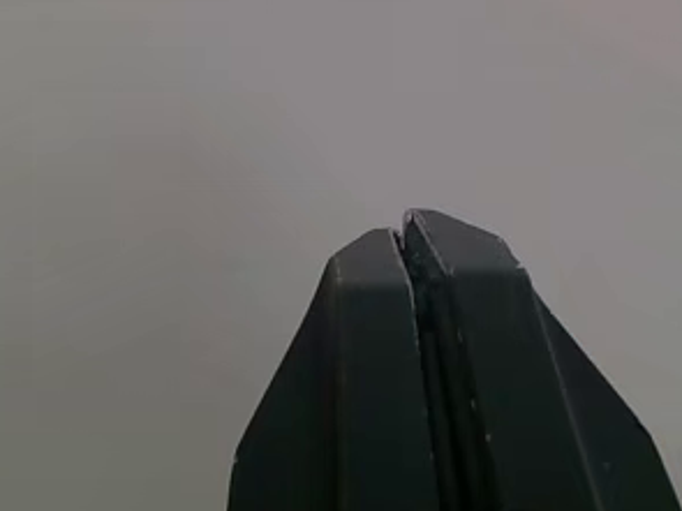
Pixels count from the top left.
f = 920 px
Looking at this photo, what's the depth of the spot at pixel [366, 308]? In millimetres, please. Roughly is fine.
approximately 73 mm
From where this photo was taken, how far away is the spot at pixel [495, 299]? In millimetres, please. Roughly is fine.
approximately 73 mm
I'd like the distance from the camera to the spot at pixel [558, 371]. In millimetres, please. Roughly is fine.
approximately 68 mm
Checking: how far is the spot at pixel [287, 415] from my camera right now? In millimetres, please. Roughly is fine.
approximately 68 mm
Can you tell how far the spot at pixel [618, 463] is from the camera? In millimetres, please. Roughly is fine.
approximately 65 mm
